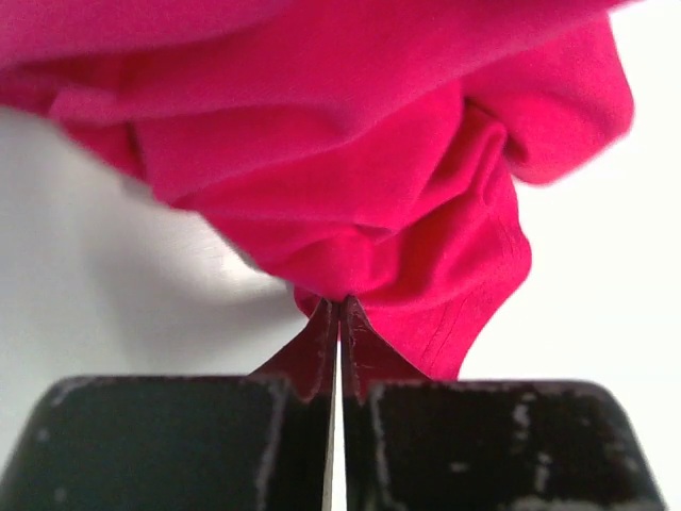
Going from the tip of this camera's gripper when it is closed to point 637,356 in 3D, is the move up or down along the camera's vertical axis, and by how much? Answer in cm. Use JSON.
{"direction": "down", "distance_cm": 4.0}

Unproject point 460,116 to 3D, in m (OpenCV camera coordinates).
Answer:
(0.045, -0.053, 0.151)

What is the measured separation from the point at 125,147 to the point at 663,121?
285 millimetres

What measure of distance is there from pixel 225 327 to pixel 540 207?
0.155 meters

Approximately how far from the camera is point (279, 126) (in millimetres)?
120

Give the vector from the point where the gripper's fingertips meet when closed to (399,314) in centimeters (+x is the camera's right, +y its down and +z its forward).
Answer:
(2.4, 0.3, 0.2)

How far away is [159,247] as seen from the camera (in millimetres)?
122

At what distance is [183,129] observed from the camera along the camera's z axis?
0.116 metres

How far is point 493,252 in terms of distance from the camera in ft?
0.542

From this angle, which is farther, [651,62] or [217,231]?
[651,62]

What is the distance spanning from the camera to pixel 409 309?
15.0 cm

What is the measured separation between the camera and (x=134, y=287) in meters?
0.118

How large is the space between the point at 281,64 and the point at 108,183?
5.9 cm

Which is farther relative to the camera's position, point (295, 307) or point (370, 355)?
point (295, 307)

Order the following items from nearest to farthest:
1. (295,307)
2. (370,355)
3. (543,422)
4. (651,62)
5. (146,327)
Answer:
1. (543,422)
2. (370,355)
3. (146,327)
4. (295,307)
5. (651,62)

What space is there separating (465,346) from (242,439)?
155 millimetres

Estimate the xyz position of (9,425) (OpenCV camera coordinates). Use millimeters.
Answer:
(-87, 44, 107)

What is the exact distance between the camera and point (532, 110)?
0.154 m

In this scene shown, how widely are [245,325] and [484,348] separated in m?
0.110

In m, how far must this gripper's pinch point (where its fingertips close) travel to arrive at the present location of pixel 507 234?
0.080

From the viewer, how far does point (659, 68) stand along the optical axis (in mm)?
230

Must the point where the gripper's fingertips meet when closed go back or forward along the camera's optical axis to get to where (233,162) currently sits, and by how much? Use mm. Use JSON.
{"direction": "back", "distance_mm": 32}

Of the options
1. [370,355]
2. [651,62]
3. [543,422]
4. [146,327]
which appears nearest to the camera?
[543,422]

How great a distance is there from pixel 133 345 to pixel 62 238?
0.115 ft

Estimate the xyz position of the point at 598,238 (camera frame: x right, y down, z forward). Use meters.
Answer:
(0.138, -0.010, 0.215)

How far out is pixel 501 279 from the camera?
17.3 cm
